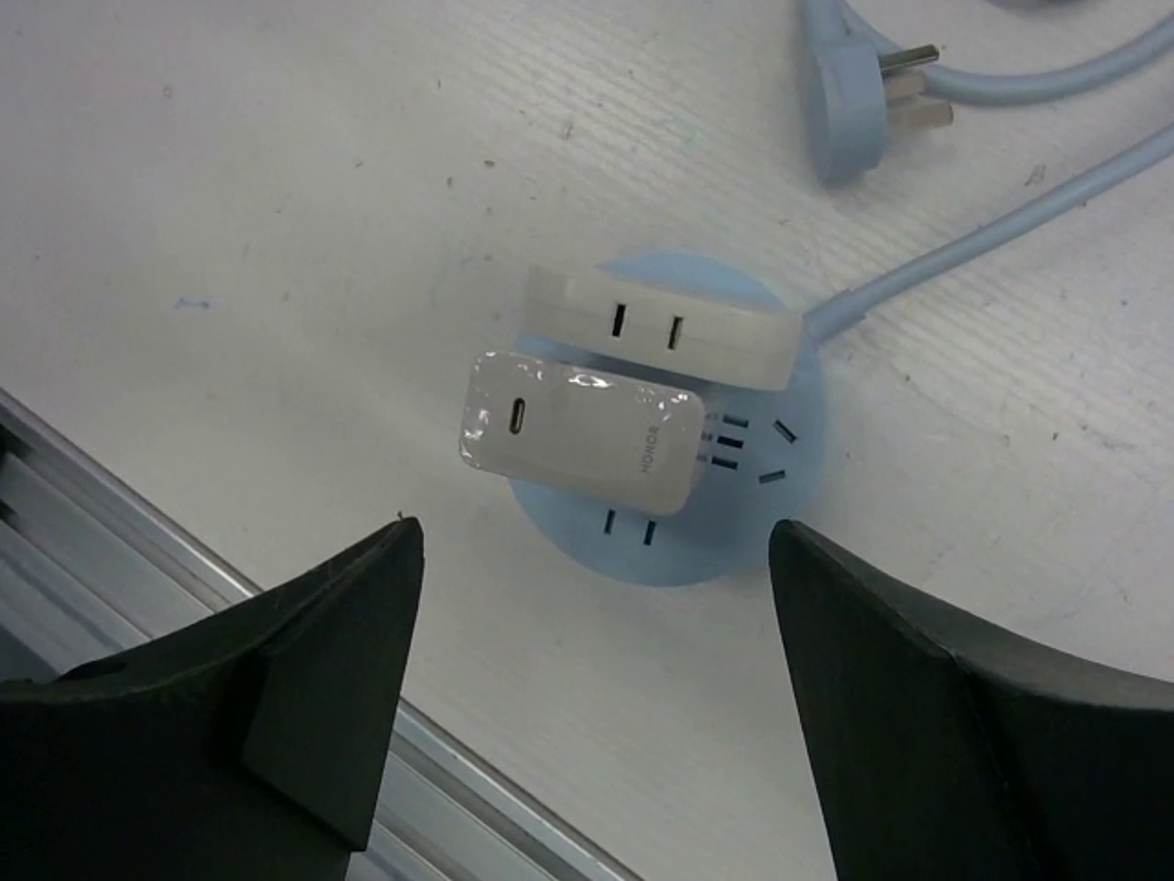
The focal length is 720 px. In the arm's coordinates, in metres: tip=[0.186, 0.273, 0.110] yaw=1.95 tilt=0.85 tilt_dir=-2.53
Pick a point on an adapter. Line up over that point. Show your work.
Adapter: at (683, 331)
Where the gripper would land: (670, 488)
Gap right in the image: about 0.017 m
Gap up in the image: about 0.043 m
Image right, in the arm's axes = (cos(yaw), sin(yaw)) = (cos(1.95), sin(1.95)) = (-0.370, 0.929)
Image up, in the arm's axes = (-sin(yaw), cos(yaw)) = (-0.929, -0.370)
Move = gap right * image right + gap up * image up = 0.017 * (-0.370, 0.929) + 0.043 * (-0.929, -0.370) = (-0.046, 0.000) m
New position = tip + move = (0.186, 0.273) + (-0.046, 0.000) = (0.140, 0.273) m
Distance to move = sqrt((-0.046)^2 + 0.000^2) = 0.046 m
Lined up to begin with (within 0.02 m)? 0.046 >= 0.02, so no
